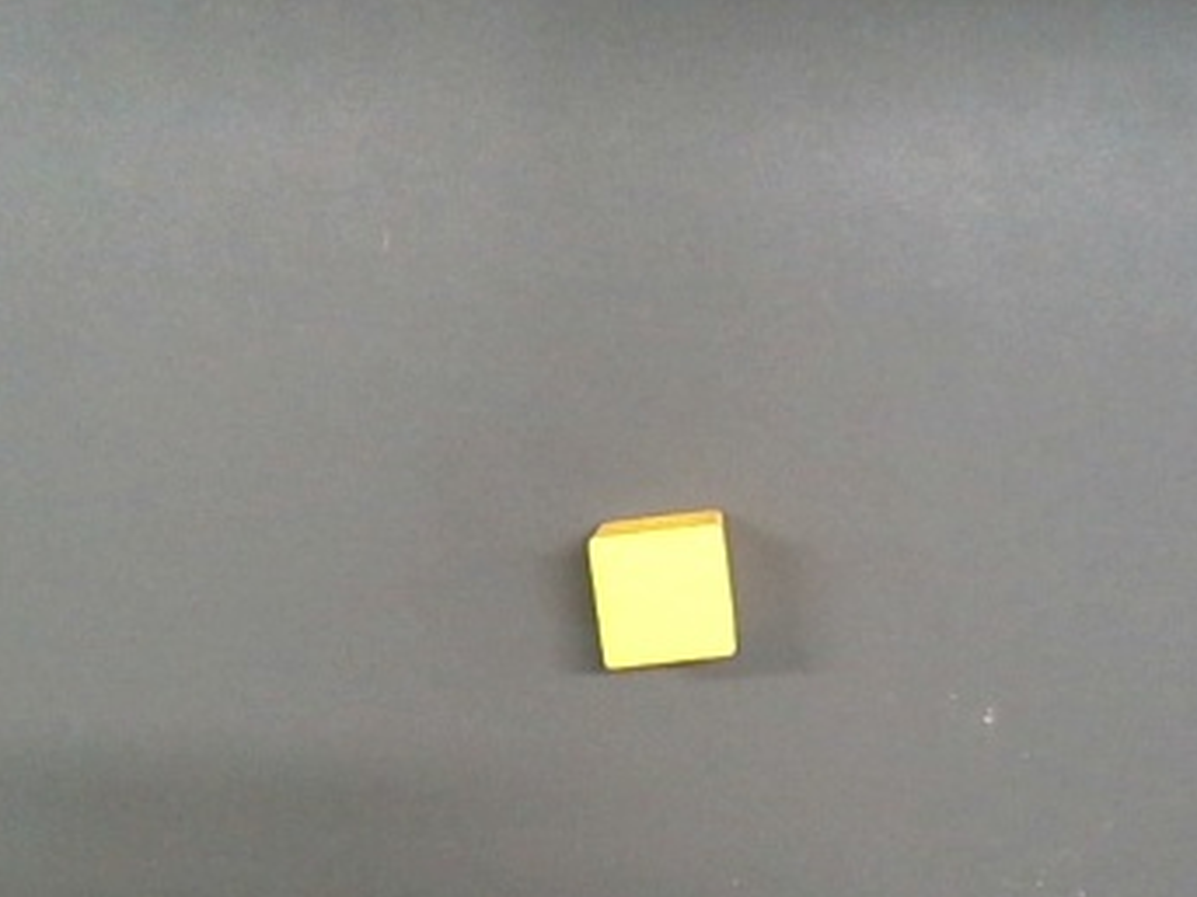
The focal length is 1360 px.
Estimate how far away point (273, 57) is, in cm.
52.3
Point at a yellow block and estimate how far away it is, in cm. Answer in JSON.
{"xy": [657, 567], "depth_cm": 50.5}
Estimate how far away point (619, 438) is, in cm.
54.5
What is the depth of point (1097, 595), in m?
0.548
